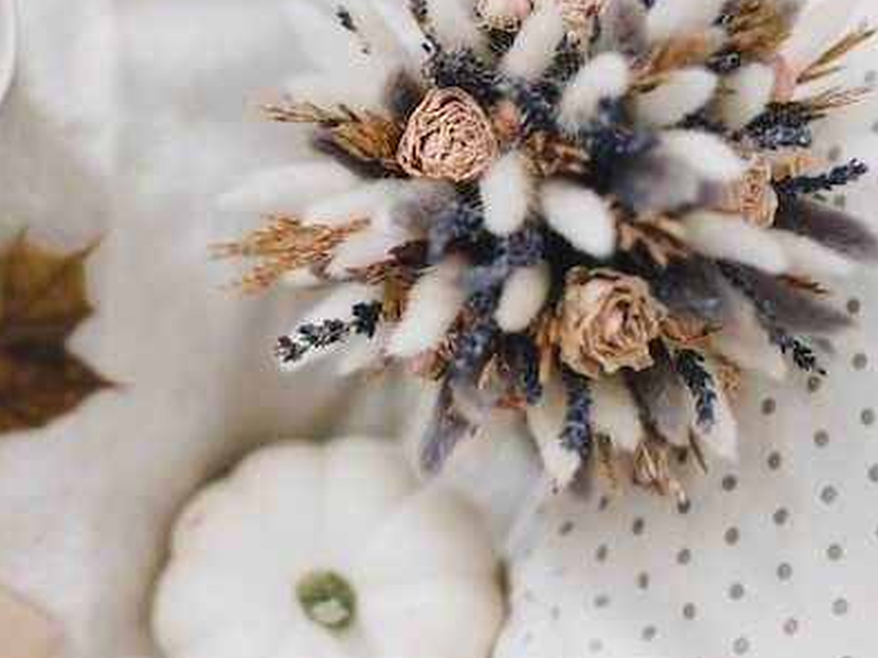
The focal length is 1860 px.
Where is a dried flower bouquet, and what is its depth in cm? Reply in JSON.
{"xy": [565, 178], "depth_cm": 52.7}
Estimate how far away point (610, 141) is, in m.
0.510
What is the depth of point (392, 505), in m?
0.688
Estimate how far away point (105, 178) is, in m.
0.679
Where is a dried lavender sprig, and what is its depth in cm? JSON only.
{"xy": [770, 318], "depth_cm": 53.7}
